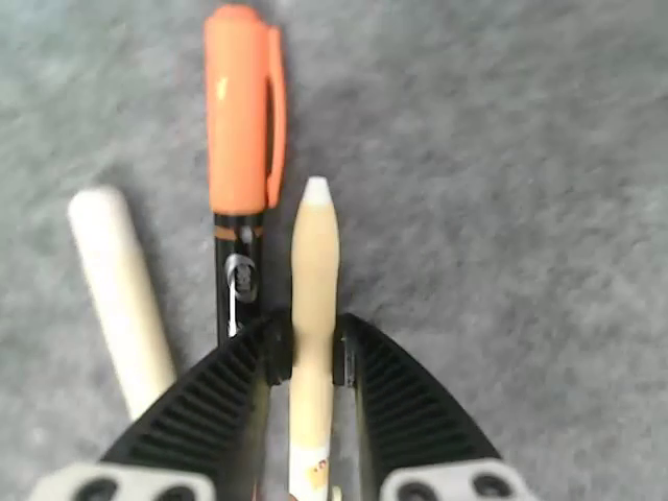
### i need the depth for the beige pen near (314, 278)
0.118 m.

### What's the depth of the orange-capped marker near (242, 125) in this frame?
0.105 m.

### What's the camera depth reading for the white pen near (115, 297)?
0.120 m.

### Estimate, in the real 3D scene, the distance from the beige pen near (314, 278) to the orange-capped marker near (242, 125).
0.040 m.

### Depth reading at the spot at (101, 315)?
0.121 m.

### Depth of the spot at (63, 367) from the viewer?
0.134 m.

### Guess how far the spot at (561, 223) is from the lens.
0.122 m.

